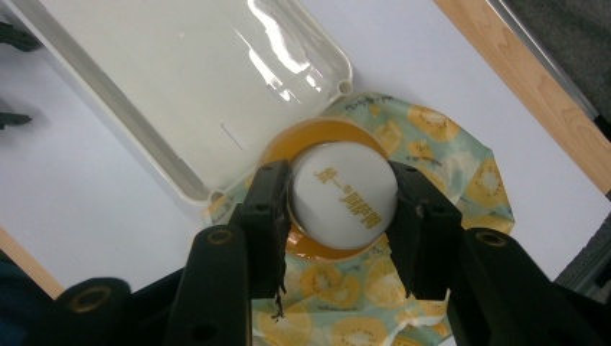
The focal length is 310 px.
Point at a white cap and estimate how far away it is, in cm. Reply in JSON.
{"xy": [342, 202], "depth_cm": 9.3}
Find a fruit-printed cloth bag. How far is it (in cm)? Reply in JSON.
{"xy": [349, 307], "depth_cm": 26.0}
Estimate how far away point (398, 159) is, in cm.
28.8
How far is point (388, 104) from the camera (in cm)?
27.2
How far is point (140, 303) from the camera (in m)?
0.06
